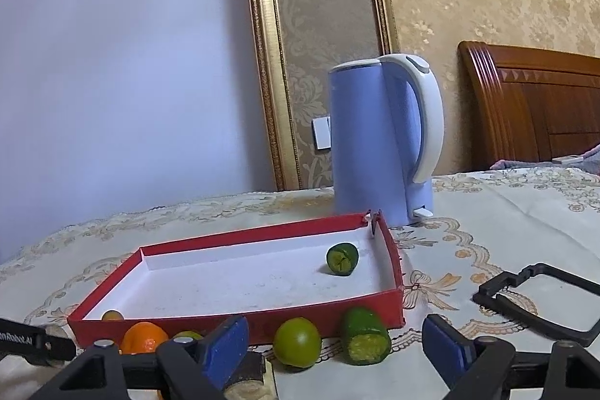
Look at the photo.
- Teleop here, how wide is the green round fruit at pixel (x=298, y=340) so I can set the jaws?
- about 3.3 centimetres
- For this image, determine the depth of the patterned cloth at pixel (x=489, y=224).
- about 45.2 centimetres
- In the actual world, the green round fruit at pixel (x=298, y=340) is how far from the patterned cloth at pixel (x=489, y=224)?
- about 32.4 centimetres
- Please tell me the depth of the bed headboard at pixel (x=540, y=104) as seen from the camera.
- about 103.2 centimetres
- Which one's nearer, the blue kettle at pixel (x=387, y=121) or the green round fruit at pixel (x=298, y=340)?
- the green round fruit
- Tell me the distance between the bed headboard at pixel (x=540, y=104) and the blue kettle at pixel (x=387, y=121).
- about 90.0 centimetres
